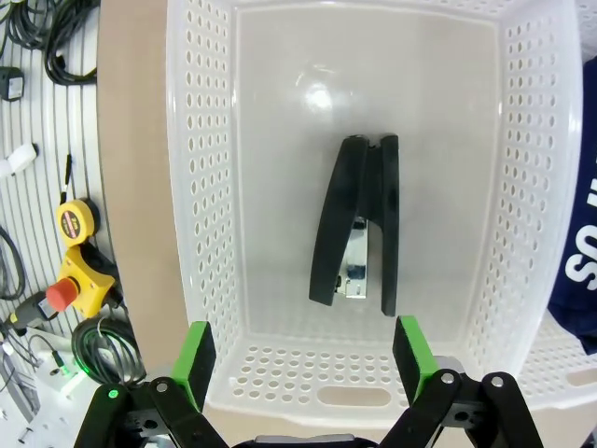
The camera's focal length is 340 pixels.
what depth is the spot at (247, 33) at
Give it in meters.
~0.202 m.
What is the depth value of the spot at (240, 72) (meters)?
~0.214 m.
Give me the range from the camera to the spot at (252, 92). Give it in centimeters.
~21.8 cm.
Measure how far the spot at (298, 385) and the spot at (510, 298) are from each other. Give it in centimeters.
~16.2 cm.
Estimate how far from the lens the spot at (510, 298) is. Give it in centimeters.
~19.4 cm.
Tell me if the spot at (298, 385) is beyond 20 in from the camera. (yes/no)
No.
